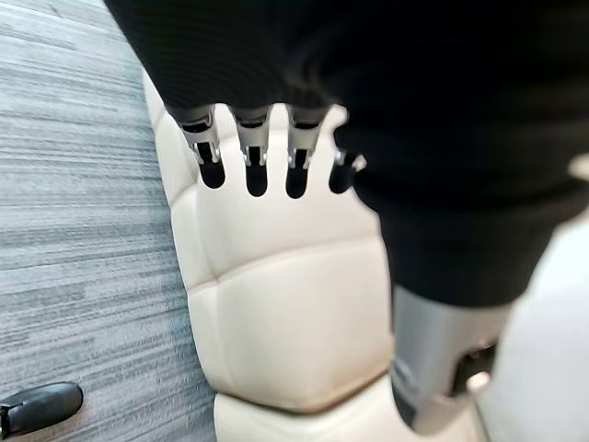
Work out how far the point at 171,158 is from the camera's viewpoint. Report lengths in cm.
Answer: 63.6 cm
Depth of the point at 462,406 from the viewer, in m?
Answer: 0.066 m
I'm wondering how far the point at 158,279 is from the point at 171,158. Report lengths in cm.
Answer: 26.4 cm
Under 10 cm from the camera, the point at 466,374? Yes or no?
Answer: yes
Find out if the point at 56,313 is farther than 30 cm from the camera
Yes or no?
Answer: yes
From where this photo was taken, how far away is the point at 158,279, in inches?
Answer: 23.9 in
